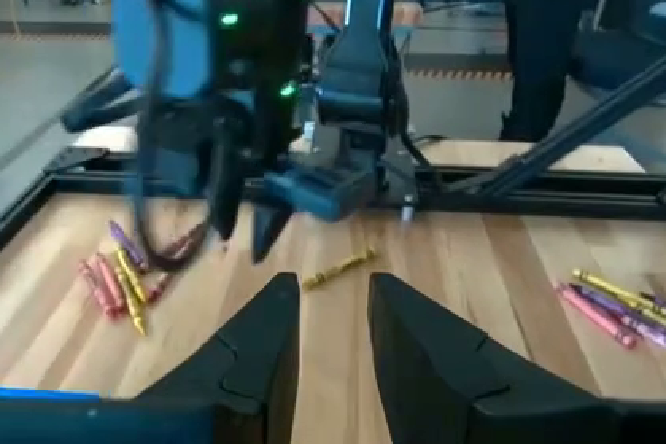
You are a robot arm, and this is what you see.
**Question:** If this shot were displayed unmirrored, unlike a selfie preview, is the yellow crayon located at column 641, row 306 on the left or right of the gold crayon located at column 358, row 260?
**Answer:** right

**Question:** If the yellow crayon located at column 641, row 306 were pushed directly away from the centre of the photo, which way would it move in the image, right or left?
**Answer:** right

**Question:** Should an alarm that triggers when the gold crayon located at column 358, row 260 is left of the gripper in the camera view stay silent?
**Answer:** yes

